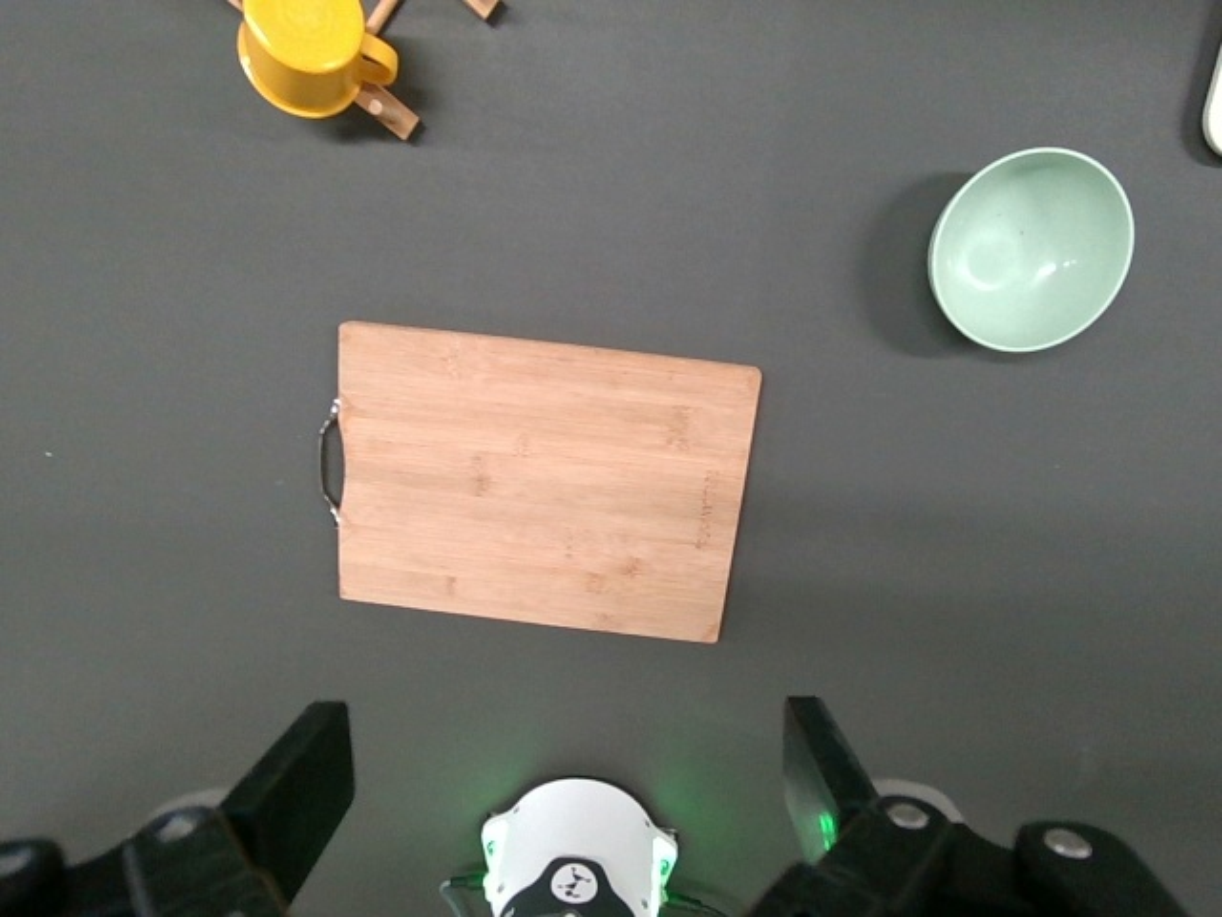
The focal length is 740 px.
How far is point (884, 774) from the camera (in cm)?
67.4
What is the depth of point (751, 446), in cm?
59.6
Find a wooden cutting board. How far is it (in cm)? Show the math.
Pixel: (537, 482)
Edge pixels: (344, 460), (739, 505)
Size in pixels = √((739 − 344)² + (505 − 460)²) = 398 px
Actual size ≈ 32.4 cm
Depth = focal length × actual size / size in pixels = 740 × 32.4 / 398 = 60.2 cm
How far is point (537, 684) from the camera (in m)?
0.66
